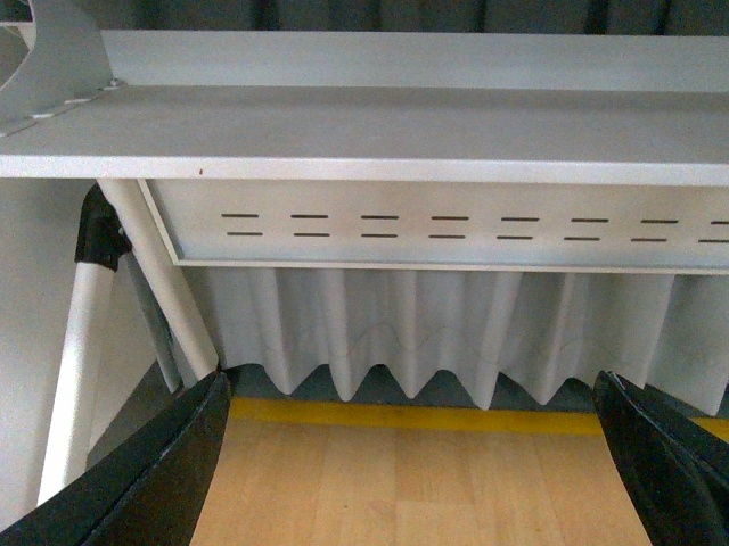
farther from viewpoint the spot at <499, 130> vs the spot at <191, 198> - The spot at <191, 198>.
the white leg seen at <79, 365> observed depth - 45.5 centimetres.
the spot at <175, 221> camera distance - 56.9 centimetres.
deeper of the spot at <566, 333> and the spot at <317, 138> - The spot at <566, 333>.
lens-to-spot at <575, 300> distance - 69.7 centimetres.
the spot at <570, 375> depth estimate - 78.1 centimetres.
